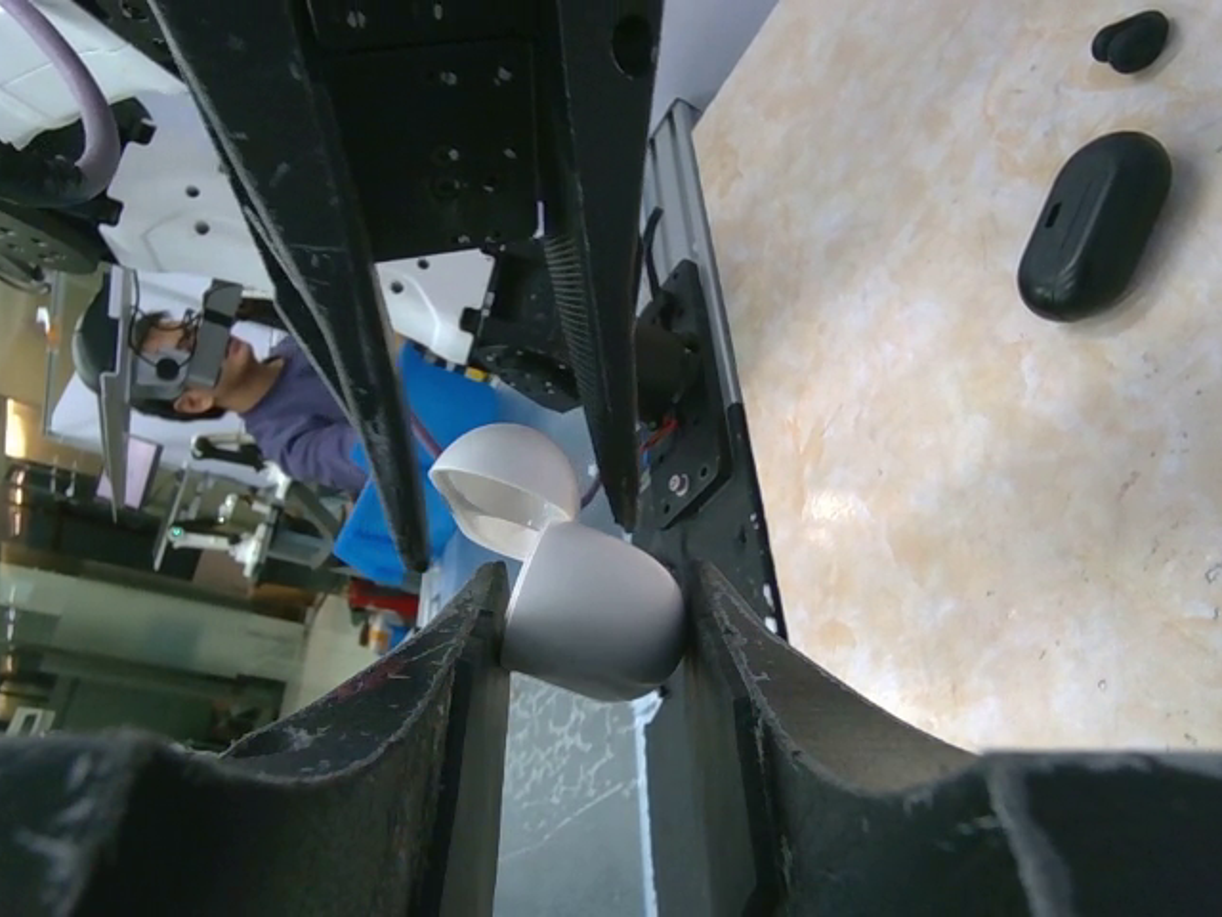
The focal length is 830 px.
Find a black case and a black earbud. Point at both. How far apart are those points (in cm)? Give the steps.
Black case: at (1110, 190), depth ≈ 27.5 cm
Black earbud: at (1127, 46), depth ≈ 30.0 cm
Offset in the image plane ≈ 6.5 cm
Depth offset = 30.0 − 27.5 = 2.5 cm
Distance = √(offset in the image plane² + depth offset²) = √(6.5² + 2.5²) = 7.0 cm
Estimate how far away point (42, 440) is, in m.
4.103
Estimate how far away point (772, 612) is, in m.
0.406
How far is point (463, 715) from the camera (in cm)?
9.2
